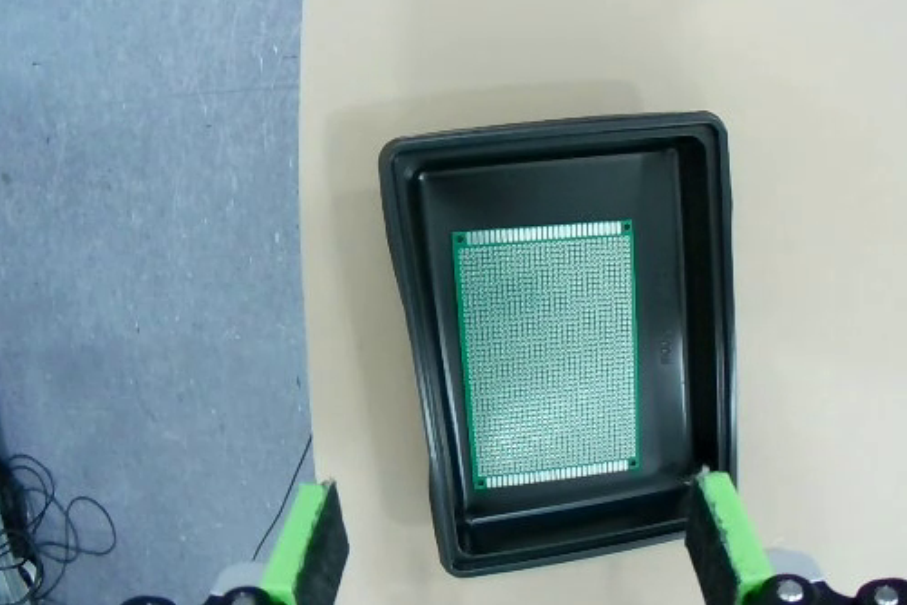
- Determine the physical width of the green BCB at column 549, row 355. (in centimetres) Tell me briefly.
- Close to 7.8 cm.
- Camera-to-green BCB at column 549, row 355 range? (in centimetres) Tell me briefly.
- 28.8 cm, roughly.
